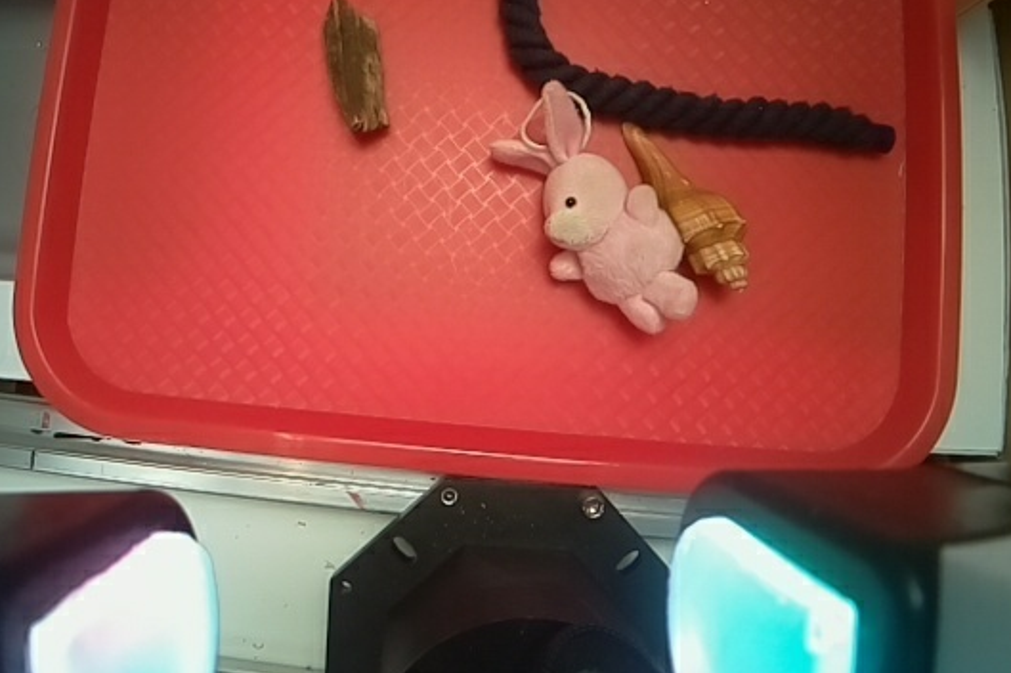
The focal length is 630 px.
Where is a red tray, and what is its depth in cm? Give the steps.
Pixel: (473, 392)
Edges: (35, 163), (956, 163)
Size in the image = 956 - 35 = 921 px
True size ≈ 42.0 cm
Distance from the camera = focal length * true size / size in the image = 630 * 42.0 / 921 = 28.7 cm
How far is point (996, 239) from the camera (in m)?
0.28
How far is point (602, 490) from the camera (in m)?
0.27
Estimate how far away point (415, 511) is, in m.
0.27
